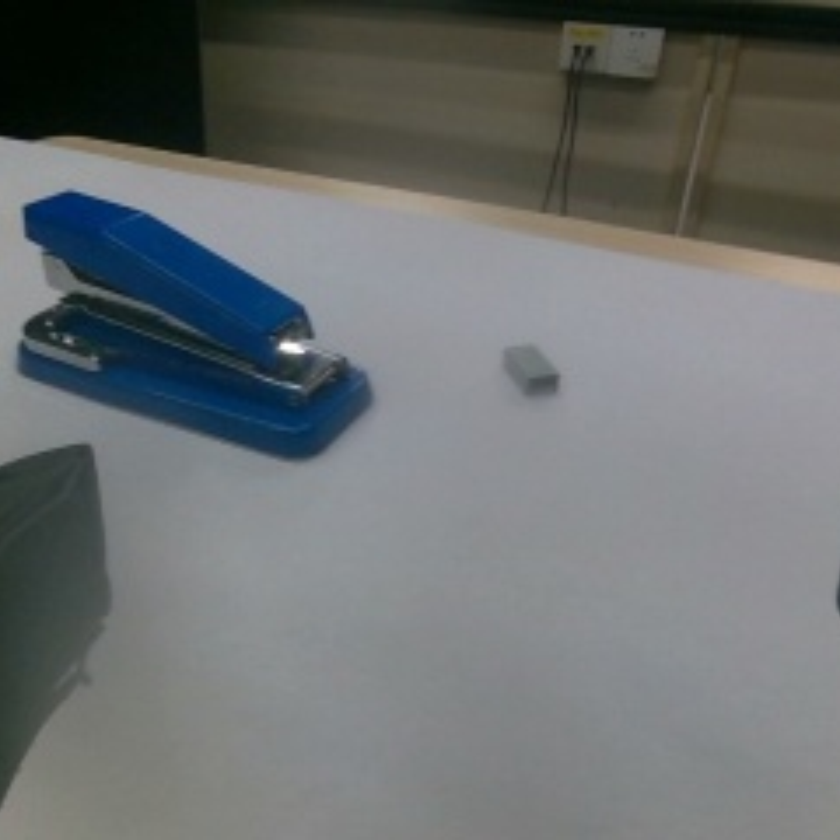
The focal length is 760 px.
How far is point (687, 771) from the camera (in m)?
0.158
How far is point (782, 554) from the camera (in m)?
0.211
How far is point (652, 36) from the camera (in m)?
1.292
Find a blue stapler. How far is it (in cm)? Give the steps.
Pixel: (173, 337)
Opposite edges: (161, 419), (214, 252)
Apparent size = √((214 − 161)² + (419 − 252)²) = 175 px
Actual size ≈ 6.0 cm
Depth = focal length × actual size ÷ apparent size = 760 × 6.0 ÷ 175 = 26.1 cm
